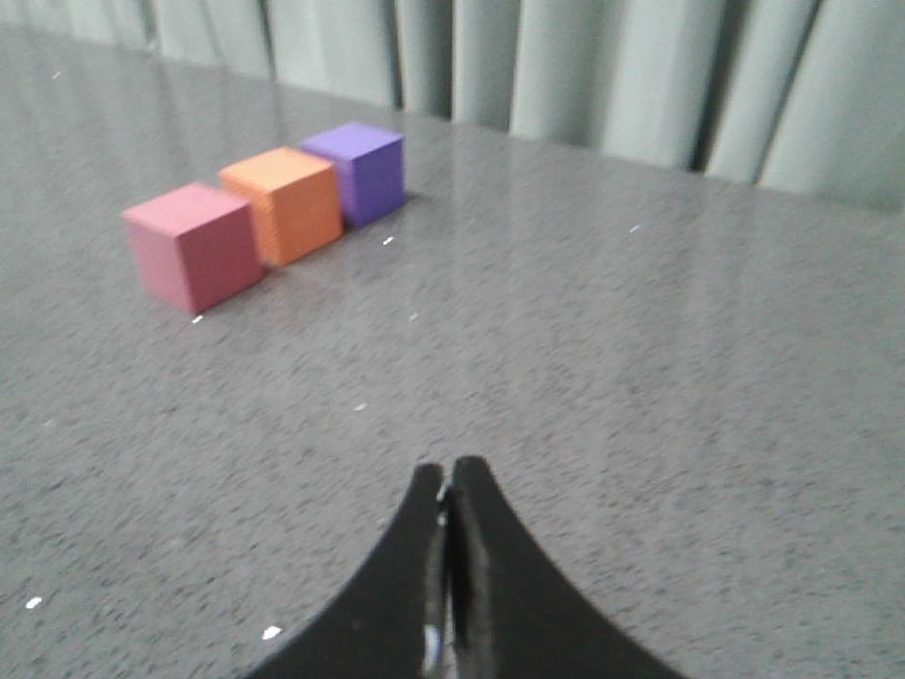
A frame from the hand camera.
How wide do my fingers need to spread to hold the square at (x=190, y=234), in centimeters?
roughly 8.2cm

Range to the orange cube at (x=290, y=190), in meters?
Somewhere near 0.500m.

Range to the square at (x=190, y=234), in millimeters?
It's roughly 443mm from the lens.

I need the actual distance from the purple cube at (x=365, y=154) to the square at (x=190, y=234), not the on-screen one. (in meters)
That's roughly 0.161m.

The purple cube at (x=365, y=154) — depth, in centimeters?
The depth is 54.5cm.

